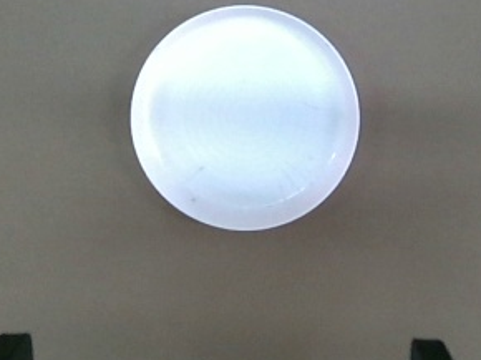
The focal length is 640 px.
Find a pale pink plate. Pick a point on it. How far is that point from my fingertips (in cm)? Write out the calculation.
Where the fingertips would meet: at (227, 354), depth ≈ 16.4 cm
Pale pink plate: at (244, 118), depth ≈ 53.5 cm
Ahead = object depth - fingertip depth = 53.5 - 16.4 = 37.1 cm
Right of the fingertips ≈ -1.0 cm
Down from the fingertips ≈ -6.1 cm
Distance = √(ahead² + right² + down²) = √(37.1² + (-1.0)² + (-6.1)²) = 37.6 cm
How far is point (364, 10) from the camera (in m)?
0.524
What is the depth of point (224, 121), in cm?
53.5
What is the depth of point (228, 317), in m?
0.569
